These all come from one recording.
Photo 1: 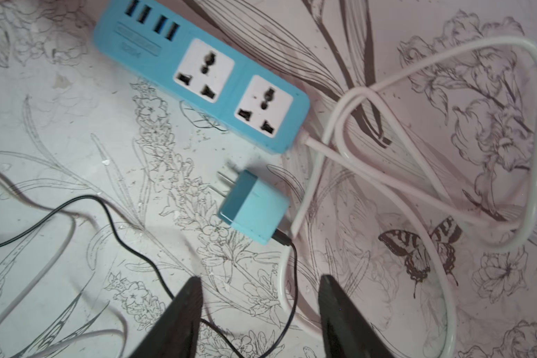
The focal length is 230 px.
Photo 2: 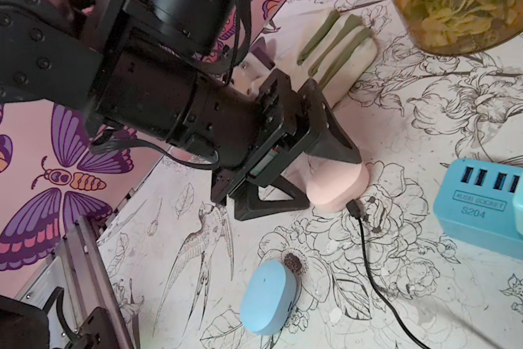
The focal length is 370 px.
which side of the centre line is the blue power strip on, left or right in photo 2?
Right
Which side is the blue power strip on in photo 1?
Left
